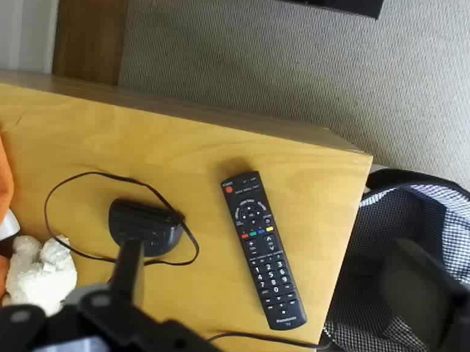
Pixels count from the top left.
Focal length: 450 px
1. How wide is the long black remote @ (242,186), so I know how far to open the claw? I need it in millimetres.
47 mm.
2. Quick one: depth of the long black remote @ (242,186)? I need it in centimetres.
55 cm.
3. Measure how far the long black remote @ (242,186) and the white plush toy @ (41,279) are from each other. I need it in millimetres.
289 mm.
